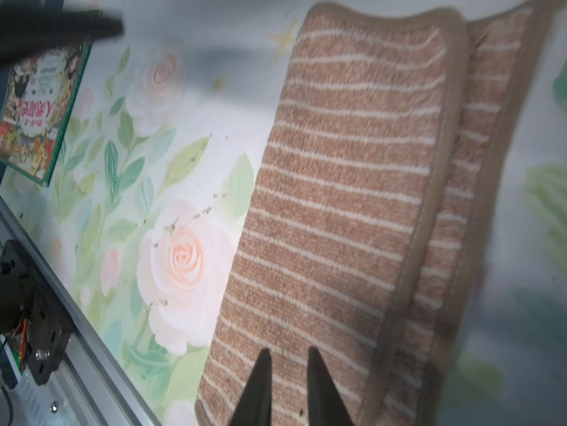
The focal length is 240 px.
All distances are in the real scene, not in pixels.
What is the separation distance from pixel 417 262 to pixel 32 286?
391 mm

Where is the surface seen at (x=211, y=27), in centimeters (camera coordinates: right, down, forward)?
(-6.5, -15.6, 21.9)

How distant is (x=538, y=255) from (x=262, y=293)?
5.49 inches

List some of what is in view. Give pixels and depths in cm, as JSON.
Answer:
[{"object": "dishcloth", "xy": [337, 191], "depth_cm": 14.7}]

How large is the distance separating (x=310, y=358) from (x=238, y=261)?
9.6 centimetres

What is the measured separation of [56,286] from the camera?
269mm

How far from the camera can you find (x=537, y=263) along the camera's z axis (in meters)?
0.104

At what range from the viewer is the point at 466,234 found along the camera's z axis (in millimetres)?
116

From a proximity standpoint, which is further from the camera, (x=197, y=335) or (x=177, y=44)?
(x=177, y=44)

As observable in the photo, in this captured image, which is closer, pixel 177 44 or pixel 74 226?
pixel 177 44

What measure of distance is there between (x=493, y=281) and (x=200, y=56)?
0.261 metres

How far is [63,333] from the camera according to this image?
0.238 metres

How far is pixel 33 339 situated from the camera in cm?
25.5

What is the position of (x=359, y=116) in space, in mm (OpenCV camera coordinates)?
(46, -54, 146)

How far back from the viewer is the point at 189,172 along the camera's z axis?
204 mm

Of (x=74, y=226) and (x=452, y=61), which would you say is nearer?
(x=452, y=61)

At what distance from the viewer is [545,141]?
0.358ft

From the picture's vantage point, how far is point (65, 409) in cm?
22.8
